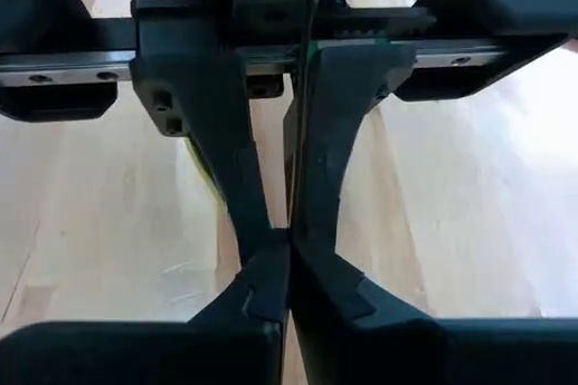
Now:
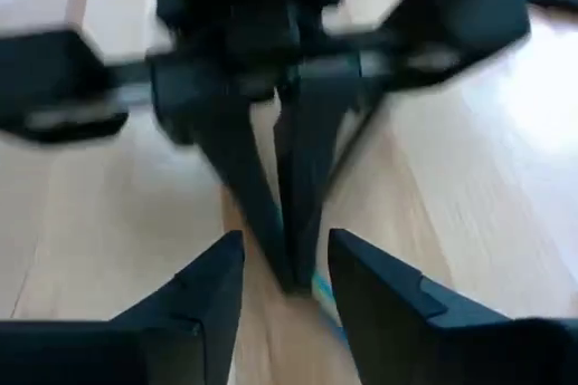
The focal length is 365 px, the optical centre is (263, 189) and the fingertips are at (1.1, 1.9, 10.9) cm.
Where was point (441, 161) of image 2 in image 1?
[429, 180]
